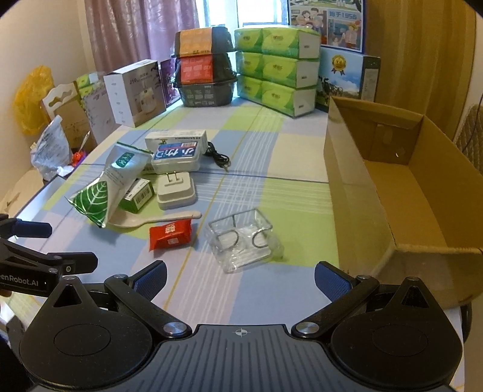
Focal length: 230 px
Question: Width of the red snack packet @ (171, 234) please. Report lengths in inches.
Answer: Approximately 1.3 inches.

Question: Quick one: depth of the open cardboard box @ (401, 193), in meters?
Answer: Approximately 0.347 meters.

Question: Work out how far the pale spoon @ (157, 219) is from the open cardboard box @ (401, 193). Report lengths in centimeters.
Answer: Approximately 43.5 centimeters.

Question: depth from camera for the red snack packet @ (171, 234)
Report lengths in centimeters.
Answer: Approximately 28.8 centimeters.

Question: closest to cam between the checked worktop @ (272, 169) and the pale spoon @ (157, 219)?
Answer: The pale spoon.

